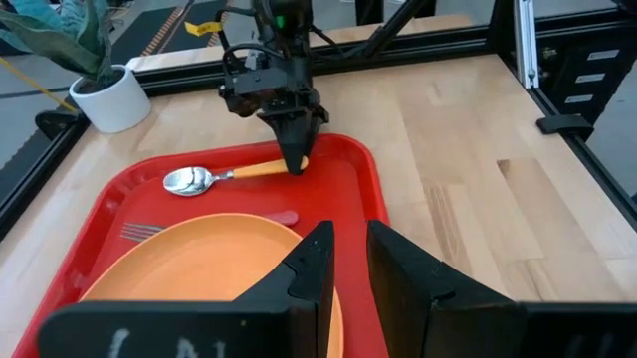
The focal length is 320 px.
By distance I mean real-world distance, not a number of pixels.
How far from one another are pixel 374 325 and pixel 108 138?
0.513 meters

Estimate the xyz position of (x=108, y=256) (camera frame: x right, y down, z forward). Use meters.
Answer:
(-0.245, 0.085, 0.369)

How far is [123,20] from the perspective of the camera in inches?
129.81

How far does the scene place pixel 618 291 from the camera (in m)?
0.274

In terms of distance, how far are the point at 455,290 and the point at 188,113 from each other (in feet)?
1.855

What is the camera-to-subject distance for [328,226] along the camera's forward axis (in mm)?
99

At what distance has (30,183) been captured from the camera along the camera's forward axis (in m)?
0.457

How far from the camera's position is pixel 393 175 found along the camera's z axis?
39.4cm

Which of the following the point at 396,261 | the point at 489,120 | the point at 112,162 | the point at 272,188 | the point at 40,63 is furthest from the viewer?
the point at 40,63

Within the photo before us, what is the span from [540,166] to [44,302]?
1.810 ft

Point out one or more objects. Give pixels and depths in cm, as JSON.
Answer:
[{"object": "handle", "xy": [266, 166], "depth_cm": 41.7}]

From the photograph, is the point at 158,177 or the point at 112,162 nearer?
the point at 158,177

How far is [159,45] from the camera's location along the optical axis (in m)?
2.723

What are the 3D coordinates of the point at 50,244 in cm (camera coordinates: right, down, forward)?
(-33.6, 7.7, 39.6)

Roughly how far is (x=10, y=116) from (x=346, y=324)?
10.534 feet

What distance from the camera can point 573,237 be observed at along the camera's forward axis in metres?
0.311

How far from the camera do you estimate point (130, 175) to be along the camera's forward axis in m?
0.431

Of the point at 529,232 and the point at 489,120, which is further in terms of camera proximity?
the point at 489,120
